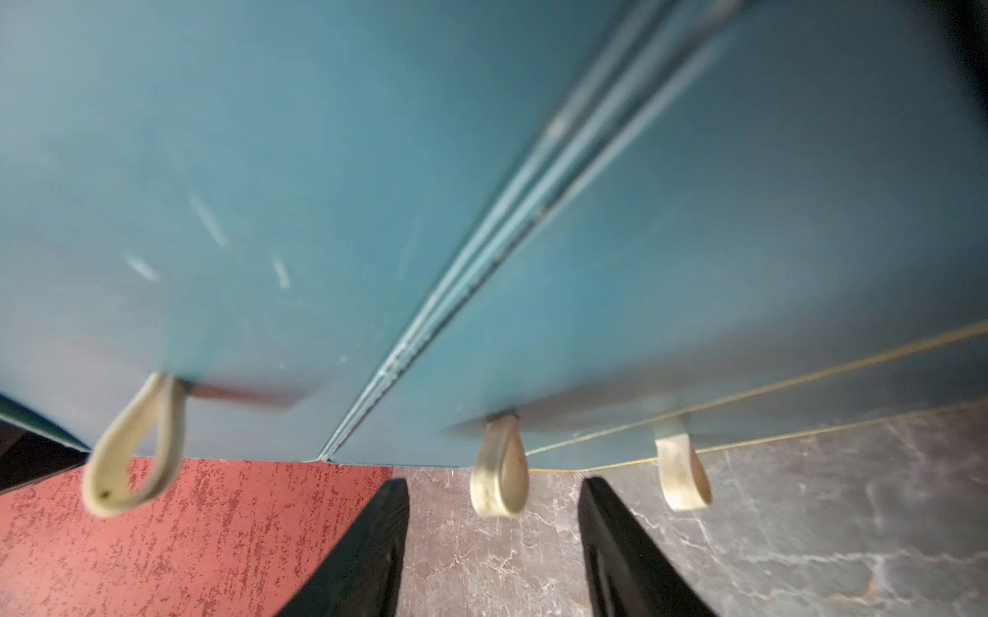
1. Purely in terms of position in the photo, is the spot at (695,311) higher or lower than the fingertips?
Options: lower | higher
higher
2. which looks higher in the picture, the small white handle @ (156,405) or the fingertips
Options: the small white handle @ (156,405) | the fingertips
the small white handle @ (156,405)
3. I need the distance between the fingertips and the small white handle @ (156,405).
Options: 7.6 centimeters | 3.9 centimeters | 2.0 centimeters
7.6 centimeters
